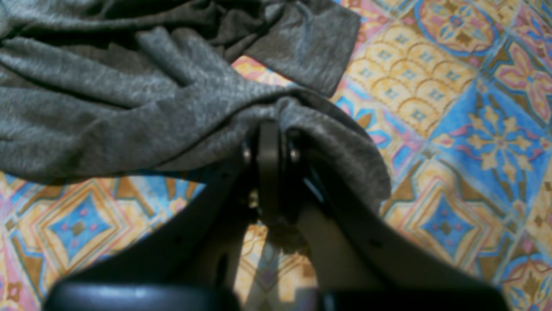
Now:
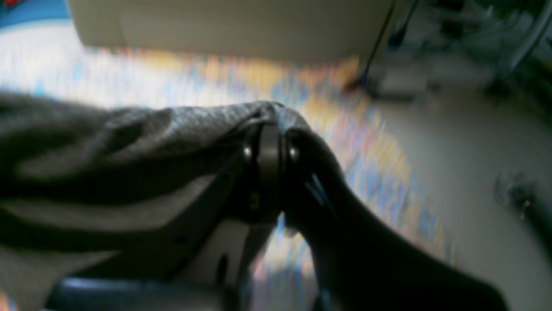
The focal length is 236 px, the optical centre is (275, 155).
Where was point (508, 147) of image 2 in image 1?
out of view
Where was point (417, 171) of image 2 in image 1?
out of view
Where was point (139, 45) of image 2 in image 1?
out of view
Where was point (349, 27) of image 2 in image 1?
out of view
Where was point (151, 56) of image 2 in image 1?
out of view
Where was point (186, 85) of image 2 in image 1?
out of view
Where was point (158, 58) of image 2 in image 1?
out of view
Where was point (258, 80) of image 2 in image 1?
out of view
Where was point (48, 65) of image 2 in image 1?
out of view
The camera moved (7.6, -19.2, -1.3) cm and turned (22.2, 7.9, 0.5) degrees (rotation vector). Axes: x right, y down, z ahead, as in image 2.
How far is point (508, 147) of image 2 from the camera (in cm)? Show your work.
Match in image 1: out of view, so can't triangulate
Estimated depth: about 58.6 cm
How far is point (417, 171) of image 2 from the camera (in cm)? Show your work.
Match in image 1: out of view, so can't triangulate
Estimated depth: about 48.1 cm
